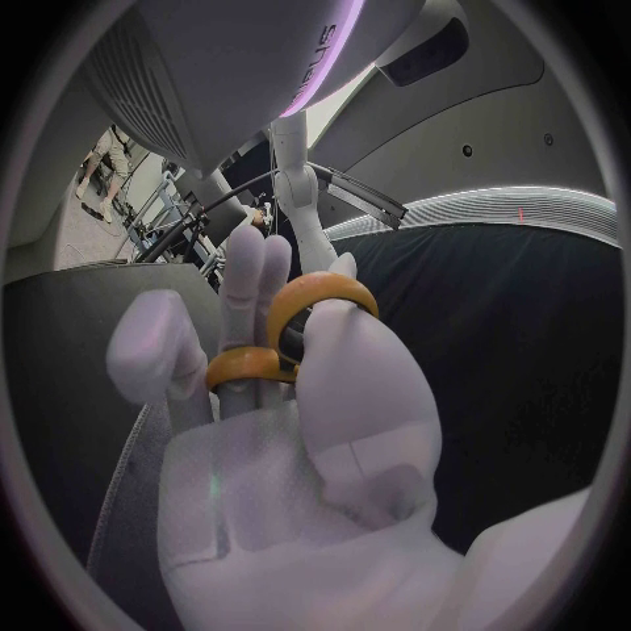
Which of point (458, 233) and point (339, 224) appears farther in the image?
point (339, 224)

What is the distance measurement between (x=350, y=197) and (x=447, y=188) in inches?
43.36

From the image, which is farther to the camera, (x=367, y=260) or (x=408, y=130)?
(x=367, y=260)

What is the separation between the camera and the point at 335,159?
65.56 inches

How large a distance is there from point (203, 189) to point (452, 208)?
2.051 metres

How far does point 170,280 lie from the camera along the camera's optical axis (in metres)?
0.314

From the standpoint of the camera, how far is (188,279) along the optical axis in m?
0.430

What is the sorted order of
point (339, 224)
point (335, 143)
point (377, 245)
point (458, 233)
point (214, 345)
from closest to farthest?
point (214, 345), point (458, 233), point (335, 143), point (377, 245), point (339, 224)

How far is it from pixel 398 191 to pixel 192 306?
183.0cm

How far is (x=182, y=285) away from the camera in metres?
0.364

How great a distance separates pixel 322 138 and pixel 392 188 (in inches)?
33.99

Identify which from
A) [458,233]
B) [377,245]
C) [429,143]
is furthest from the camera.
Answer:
[377,245]

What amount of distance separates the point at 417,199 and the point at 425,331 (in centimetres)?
106.3

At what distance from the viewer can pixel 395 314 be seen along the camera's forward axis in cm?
122.9

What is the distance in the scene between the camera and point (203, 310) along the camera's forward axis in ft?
1.324

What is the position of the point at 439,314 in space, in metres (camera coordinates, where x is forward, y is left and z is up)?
(0.958, -0.821, -0.002)

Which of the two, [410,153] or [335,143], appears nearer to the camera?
[410,153]

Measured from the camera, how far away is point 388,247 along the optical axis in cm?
177.9

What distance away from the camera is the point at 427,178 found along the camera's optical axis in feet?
3.717

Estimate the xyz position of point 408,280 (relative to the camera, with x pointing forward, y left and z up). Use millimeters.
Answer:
(1321, -798, 224)

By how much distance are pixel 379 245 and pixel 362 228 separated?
45.2 centimetres

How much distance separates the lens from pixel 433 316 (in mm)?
993

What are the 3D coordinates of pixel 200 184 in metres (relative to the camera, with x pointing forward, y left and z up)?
(1.055, 0.845, 0.793)
